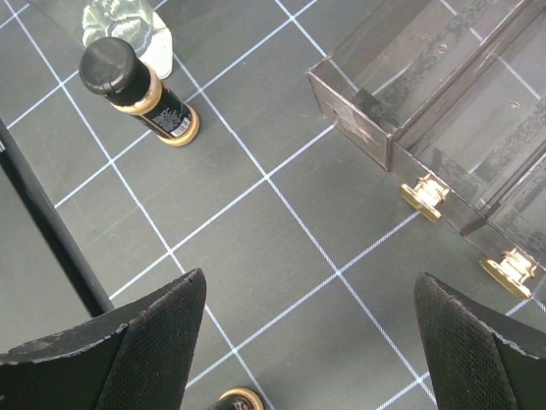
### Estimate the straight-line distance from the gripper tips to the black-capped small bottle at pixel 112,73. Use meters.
0.208 metres

